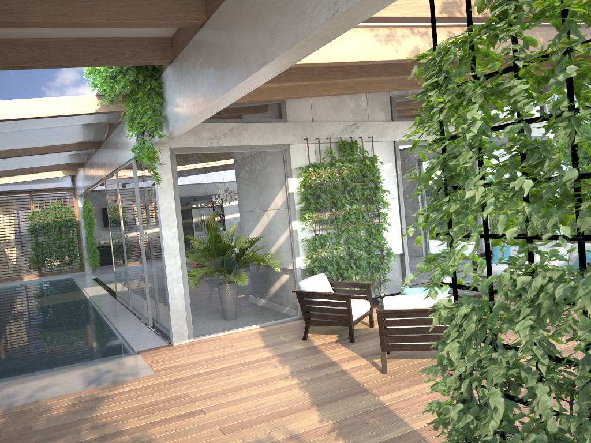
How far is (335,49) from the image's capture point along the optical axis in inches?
215

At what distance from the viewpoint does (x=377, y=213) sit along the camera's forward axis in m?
8.32

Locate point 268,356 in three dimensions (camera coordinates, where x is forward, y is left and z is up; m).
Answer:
(5.99, 0.32, -1.58)

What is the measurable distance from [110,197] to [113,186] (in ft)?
2.00

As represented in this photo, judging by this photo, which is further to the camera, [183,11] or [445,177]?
[183,11]

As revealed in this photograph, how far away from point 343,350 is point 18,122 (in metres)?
6.12

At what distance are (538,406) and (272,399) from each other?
3202mm

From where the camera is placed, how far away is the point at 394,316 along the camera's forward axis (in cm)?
498

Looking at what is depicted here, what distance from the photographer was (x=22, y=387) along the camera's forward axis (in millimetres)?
5684

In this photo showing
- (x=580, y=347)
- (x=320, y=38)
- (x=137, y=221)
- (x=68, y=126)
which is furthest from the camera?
(x=68, y=126)

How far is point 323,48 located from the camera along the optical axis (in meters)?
5.39

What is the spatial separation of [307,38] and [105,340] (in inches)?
255

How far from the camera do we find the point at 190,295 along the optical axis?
7040mm

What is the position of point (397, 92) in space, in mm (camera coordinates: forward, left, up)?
(8703, -1732, 2193)

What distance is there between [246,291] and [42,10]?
4536mm

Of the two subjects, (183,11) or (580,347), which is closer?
(580,347)

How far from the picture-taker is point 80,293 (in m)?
13.5

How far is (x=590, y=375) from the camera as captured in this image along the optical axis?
168 cm

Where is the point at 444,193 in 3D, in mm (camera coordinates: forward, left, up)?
(2211, -642, 121)

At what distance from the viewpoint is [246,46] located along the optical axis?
12.3ft

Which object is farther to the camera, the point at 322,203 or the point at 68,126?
the point at 68,126

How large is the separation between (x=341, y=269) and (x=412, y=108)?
317 centimetres

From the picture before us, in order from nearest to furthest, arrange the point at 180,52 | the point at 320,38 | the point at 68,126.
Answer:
the point at 320,38, the point at 180,52, the point at 68,126
